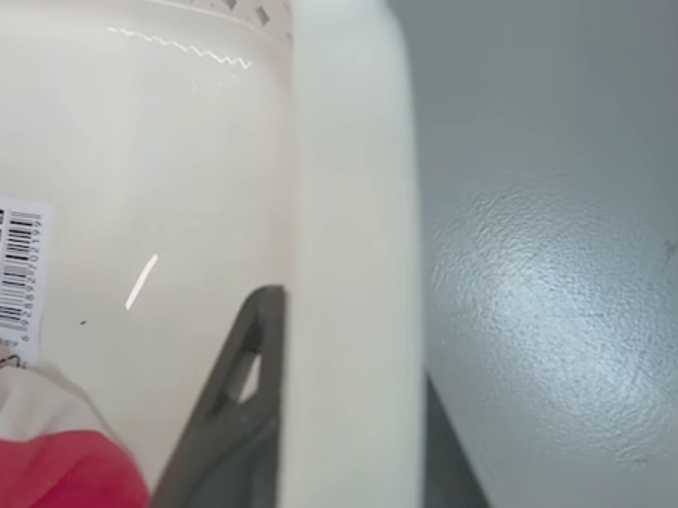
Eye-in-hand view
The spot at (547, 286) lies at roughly 362 millimeters from the camera.
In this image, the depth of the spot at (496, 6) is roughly 369 millimeters.
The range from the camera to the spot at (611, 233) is 359 millimeters.
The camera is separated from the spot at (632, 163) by 359 millimeters.
